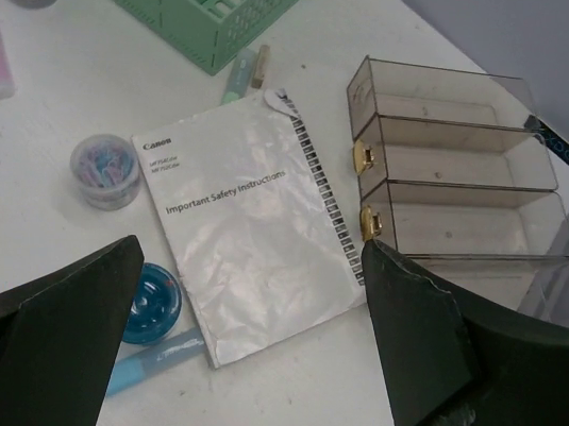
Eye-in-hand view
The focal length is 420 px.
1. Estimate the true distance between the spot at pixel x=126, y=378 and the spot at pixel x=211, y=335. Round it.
8cm
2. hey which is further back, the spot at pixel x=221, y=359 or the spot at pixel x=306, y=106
the spot at pixel x=306, y=106
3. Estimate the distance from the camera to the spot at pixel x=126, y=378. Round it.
35cm
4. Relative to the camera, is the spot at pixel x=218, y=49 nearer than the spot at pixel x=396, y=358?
no
